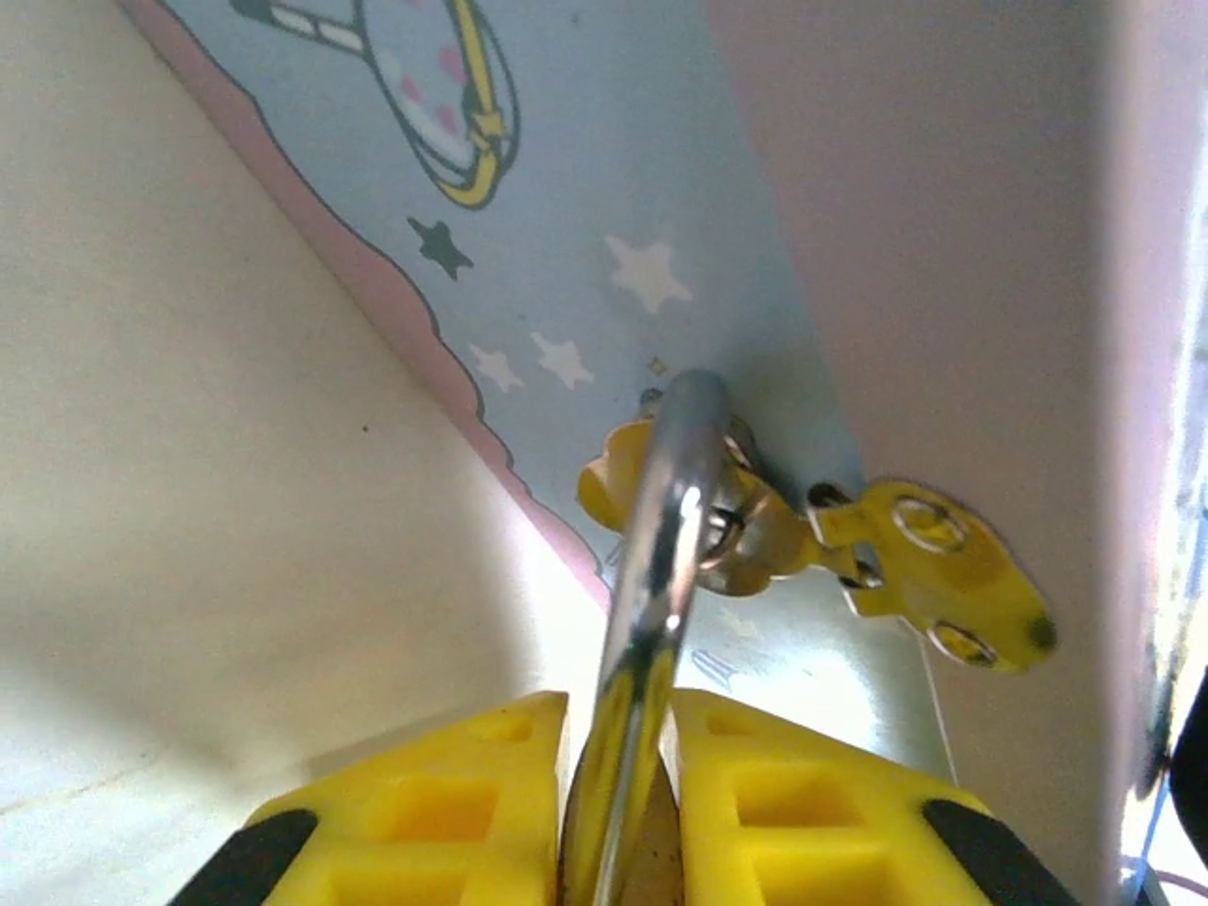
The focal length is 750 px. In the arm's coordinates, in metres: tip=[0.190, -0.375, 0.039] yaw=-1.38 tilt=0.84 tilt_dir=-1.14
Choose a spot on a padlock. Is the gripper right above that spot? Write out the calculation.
Padlock: pixel (665, 538)
Where the gripper would land: (496, 659)
Gap right in the picture ≈ -0.018 m (as if seen from straight overhead; perspective puts the point's pixel right of the landing spot)
Gap up in the picture ≈ 0.037 m
Picture right, in the arm's axes = (cos(yaw), sin(yaw)) = (cos(-1.38), sin(-1.38)) = (0.190, -0.982)
Picture up, in the arm's axes = (-sin(yaw), cos(yaw)) = (0.982, 0.190)
Move = gap right · picture right + gap up · picture up = -0.018 · (0.190, -0.982) + 0.037 · (0.982, 0.190) = (0.033, 0.025) m
Goal = tip + move = (0.190, -0.375) + (0.033, 0.025) = (0.223, -0.350) m
Length of the move = √(0.033² + 0.025²) = 0.041 m
Lined up (within 0.02 m)? 0.041 ≥ 0.02, so no
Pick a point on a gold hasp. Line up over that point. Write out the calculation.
Gold hasp: pixel (903, 576)
Where the gripper would land: (496, 659)
Gap right in the picture ≈ 0.000 m
Gap up in the picture ≈ 0.031 m
Picture right, in the arm's axes = (cos(yaw), sin(yaw)) = (cos(-1.38), sin(-1.38)) = (0.190, -0.982)
Picture up, in the arm's axes = (-sin(yaw), cos(yaw)) = (0.982, 0.190)
Move = gap right · picture right + gap up · picture up = 0.000 · (0.190, -0.982) + 0.031 · (0.982, 0.190) = (0.030, 0.006) m
Goal = tip + move = (0.190, -0.375) + (0.030, 0.006) = (0.220, -0.369) m
Length of the move = √(0.030² + 0.006²) = 0.031 m
Lined up before the move (within 0.02 m)? 0.031 ≥ 0.02, so no
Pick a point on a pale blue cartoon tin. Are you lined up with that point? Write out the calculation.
Pale blue cartoon tin: pixel (569, 206)
Where the gripper would land: (496, 659)
Gap right in the picture ≈ -0.020 m (as if seen from straight overhead; perspective puts the point's pixel right of the landing spot)
Gap up in the picture ≈ 0.061 m
Picture right, in the arm's axes = (cos(yaw), sin(yaw)) = (cos(-1.38), sin(-1.38)) = (0.190, -0.982)
Picture up, in the arm's axes = (-sin(yaw), cos(yaw)) = (0.982, 0.190)
Move = gap right · picture right + gap up · picture up = -0.020 · (0.190, -0.982) + 0.061 · (0.982, 0.190) = (0.056, 0.031) m
Goal = tip + move = (0.190, -0.375) + (0.056, 0.031) = (0.246, -0.344) m
Length of the move = √(0.056² + 0.031²) = 0.064 m
Lined up (within 0.02 m)? 0.064 ≥ 0.02, so no
